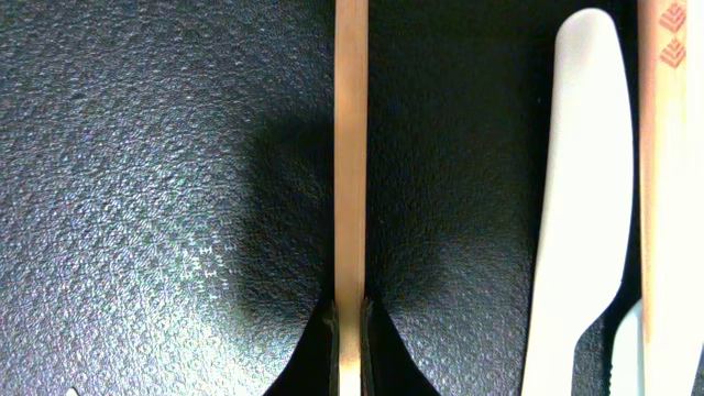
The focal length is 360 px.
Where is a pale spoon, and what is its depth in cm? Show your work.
Location: (579, 199)
Edges: (544, 200), (632, 209)
Span in pixels = sqrt((632 - 544)^2 + (209 - 200)^2) = 88 px
Real span: about 2.4 cm
Distance from the camera = focal length * real span / span in pixels = 360 * 2.4 / 88 = 9.8 cm
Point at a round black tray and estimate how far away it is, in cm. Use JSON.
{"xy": [143, 166], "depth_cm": 8.9}
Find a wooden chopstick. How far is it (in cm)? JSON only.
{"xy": [351, 132], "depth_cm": 8.8}
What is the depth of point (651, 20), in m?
0.083
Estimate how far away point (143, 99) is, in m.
0.085
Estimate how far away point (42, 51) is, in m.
0.082
